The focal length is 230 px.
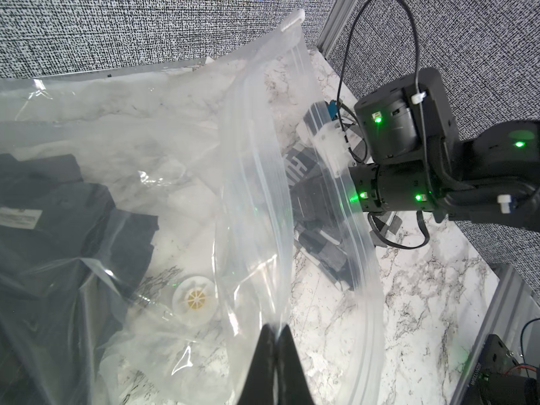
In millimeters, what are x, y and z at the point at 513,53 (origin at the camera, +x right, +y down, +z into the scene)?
(442, -255, 411)

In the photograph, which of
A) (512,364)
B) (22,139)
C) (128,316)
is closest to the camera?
(128,316)

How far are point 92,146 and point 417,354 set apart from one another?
565 millimetres

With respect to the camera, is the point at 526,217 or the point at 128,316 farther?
the point at 128,316

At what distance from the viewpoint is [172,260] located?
28.8 centimetres

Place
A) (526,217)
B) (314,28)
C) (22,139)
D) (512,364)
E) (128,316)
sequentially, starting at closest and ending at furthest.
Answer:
(526,217) < (128,316) < (22,139) < (512,364) < (314,28)

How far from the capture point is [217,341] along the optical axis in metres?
0.270

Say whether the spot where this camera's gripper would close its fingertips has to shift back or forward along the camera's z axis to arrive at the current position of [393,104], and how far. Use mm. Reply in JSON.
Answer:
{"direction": "forward", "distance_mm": 91}

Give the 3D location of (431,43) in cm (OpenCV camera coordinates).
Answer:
(34.9, -32.1, 49.1)

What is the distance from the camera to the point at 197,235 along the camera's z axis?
31.1 cm

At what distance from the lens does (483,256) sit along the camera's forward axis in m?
0.570

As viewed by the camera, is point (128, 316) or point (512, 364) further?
point (512, 364)

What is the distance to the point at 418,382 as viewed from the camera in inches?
13.39

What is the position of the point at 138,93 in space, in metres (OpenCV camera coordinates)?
(-0.210, -0.163, 0.366)

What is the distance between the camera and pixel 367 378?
1.031ft

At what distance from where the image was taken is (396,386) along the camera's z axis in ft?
1.070

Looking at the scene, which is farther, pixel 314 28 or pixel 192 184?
pixel 314 28

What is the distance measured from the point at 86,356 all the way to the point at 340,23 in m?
0.792

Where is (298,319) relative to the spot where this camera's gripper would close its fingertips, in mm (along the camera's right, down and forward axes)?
(40, 102, 220)

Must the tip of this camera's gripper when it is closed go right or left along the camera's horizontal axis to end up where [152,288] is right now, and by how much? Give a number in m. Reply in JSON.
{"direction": "left", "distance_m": 0.141}

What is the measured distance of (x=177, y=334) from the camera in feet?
0.849

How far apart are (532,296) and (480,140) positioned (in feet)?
2.018

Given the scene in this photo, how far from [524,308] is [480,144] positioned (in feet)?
1.870

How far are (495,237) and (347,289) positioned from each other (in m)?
0.457

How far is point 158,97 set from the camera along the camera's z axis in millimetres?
377

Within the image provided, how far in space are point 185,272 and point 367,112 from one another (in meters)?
0.264

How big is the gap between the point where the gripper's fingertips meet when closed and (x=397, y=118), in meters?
0.184
